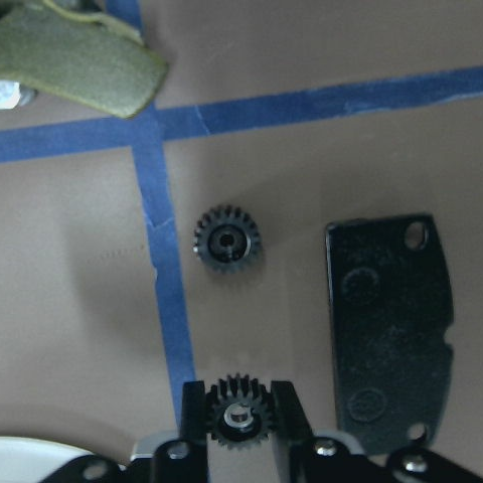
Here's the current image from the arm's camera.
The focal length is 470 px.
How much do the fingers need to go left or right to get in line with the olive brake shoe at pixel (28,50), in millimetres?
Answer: left 56 millimetres
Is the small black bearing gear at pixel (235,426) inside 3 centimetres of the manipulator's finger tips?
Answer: yep
